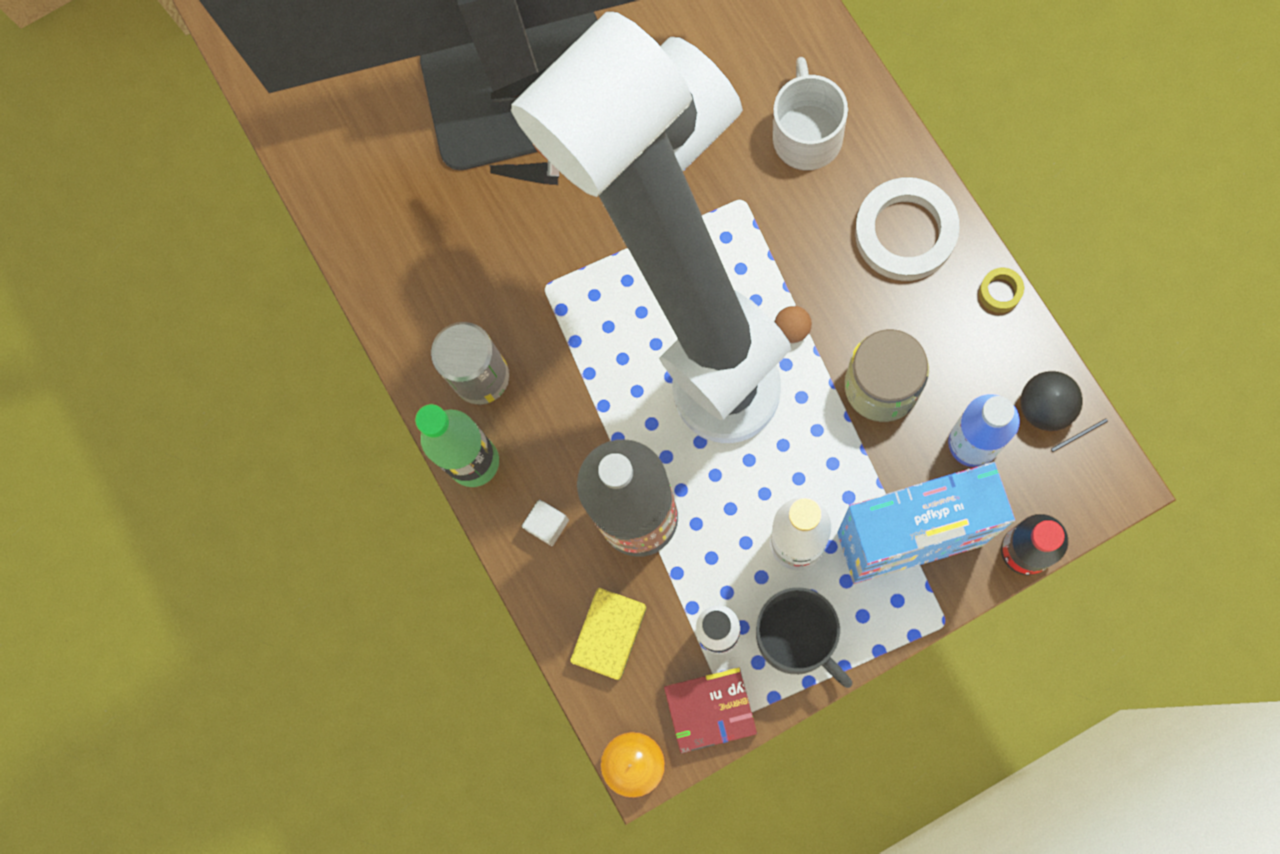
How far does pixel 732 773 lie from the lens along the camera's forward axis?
8.008 feet

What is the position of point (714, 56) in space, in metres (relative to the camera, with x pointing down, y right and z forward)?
(-0.442, 0.089, 1.763)

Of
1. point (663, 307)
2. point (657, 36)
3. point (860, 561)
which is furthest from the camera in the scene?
point (657, 36)

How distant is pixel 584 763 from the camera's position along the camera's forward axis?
8.075 ft

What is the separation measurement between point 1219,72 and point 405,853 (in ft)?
6.413

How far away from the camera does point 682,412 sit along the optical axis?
1645 millimetres

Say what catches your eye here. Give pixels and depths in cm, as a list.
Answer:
- ball (794, 323): 164.7 cm

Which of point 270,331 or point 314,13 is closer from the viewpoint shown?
point 314,13

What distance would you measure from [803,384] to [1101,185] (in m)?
1.175

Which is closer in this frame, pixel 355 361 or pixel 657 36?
pixel 657 36

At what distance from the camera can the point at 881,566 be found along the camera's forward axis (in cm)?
150.1

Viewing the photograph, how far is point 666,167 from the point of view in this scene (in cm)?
116.3

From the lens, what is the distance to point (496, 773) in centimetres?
246.8

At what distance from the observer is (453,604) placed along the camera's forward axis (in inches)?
99.62

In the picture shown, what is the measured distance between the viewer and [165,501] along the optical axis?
2.603 metres

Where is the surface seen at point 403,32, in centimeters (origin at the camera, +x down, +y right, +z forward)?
(-42.0, -25.2, 157.3)

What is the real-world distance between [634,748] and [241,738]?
46.69 inches

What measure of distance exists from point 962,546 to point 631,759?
412 millimetres
